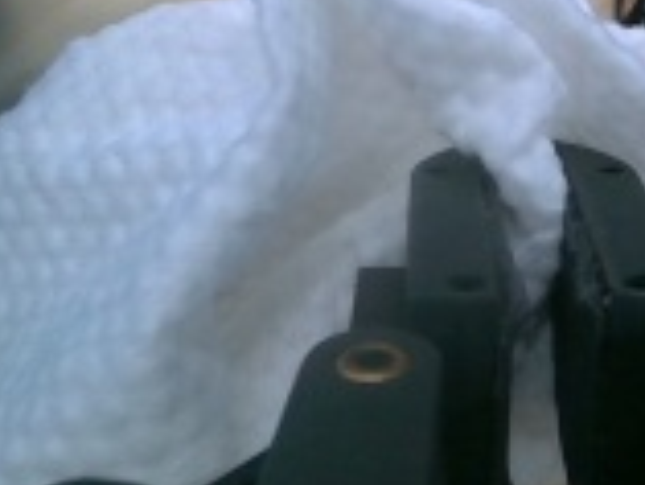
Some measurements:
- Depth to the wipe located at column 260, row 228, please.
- The depth is 3.5 in.
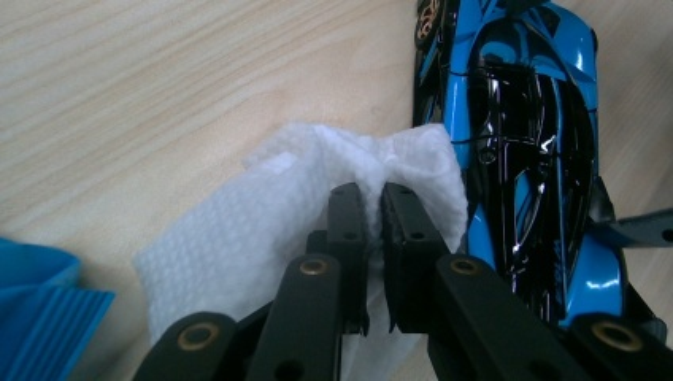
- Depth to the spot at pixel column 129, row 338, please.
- The depth is 3.7 in.
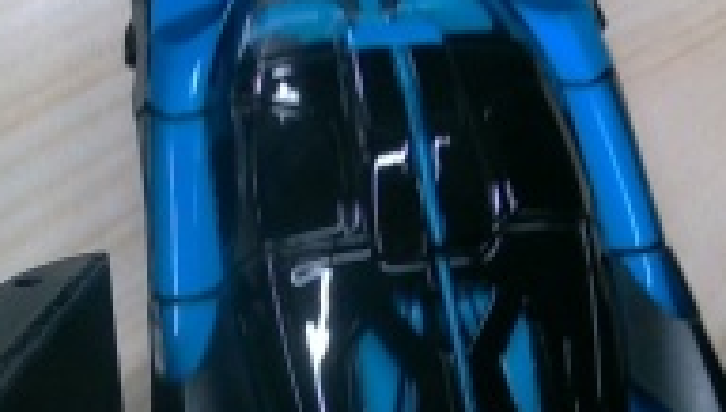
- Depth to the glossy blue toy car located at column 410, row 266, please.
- The depth is 3.0 in.
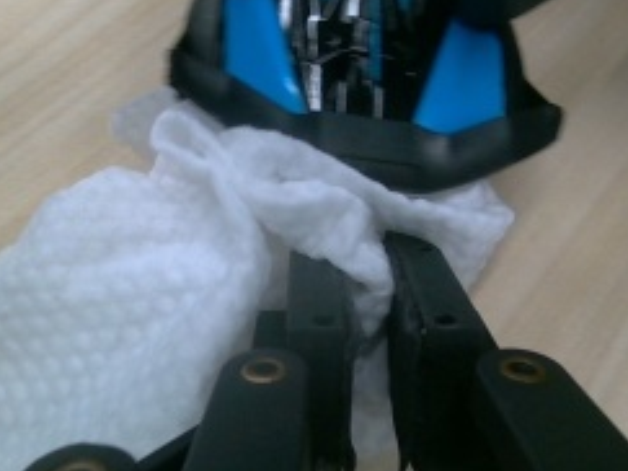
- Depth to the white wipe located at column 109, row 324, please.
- The depth is 3.3 in.
